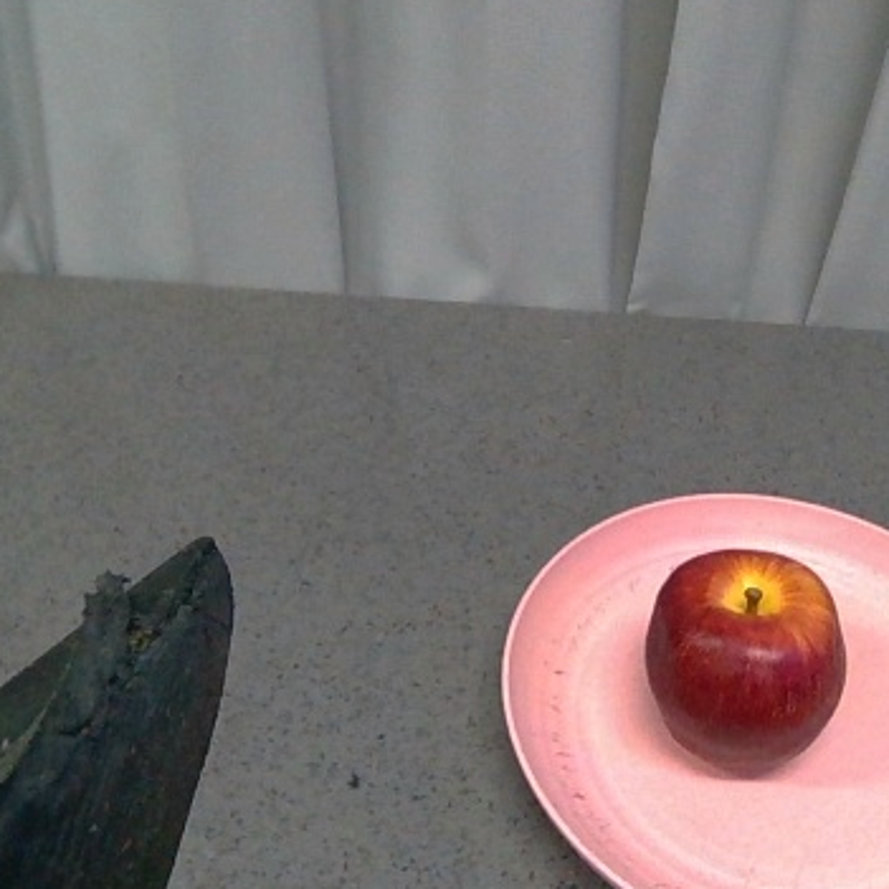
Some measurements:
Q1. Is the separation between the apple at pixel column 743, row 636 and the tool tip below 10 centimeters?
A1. no

